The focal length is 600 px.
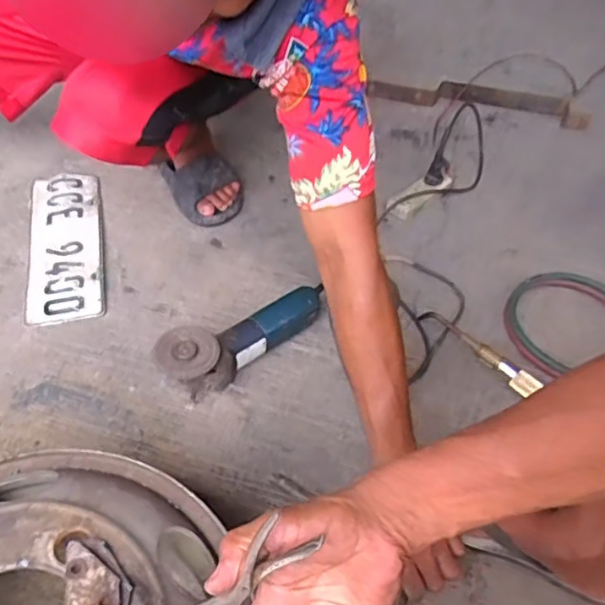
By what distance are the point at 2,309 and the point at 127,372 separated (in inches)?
11.16

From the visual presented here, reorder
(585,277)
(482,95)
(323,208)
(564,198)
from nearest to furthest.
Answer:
1. (323,208)
2. (585,277)
3. (564,198)
4. (482,95)

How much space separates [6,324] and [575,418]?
91.9cm

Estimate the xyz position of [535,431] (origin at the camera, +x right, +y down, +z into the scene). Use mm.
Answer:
(143, 81, 379)

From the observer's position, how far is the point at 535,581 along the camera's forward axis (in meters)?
0.732

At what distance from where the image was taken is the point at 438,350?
3.155 feet

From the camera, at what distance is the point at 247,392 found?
3.000 ft

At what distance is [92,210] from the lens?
1.185 m

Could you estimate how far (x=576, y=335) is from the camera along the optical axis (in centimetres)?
102.2

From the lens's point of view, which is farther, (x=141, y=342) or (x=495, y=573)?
(x=141, y=342)

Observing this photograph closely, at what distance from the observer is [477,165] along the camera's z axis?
4.303 ft

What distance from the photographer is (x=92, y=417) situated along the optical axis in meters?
0.865

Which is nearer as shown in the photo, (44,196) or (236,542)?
(236,542)

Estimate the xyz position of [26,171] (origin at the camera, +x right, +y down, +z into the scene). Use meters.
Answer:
(-0.590, -0.278, 1.262)

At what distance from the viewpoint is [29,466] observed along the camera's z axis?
2.034ft

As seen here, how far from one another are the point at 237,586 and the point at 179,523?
0.230m

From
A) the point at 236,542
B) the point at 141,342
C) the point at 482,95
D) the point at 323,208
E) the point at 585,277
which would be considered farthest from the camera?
the point at 482,95

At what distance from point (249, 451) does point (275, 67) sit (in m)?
0.492

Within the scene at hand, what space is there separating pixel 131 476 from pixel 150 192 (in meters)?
0.759

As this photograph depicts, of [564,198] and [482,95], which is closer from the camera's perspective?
[564,198]

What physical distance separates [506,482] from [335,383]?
1.788 ft

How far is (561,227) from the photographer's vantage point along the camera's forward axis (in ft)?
4.013

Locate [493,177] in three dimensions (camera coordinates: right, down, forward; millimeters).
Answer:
(376, -243, 1291)
